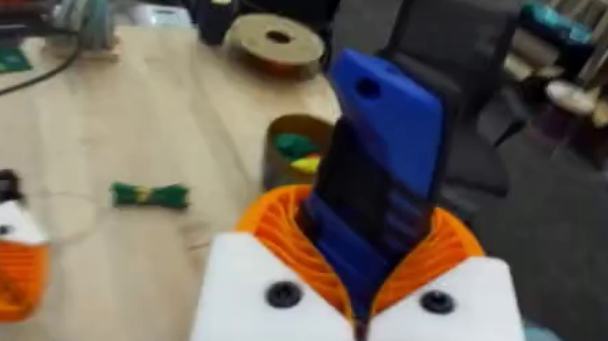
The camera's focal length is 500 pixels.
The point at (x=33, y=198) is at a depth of 68.0 cm.
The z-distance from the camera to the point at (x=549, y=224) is 247.5 cm.
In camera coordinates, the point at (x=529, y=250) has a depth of 229.9 cm.
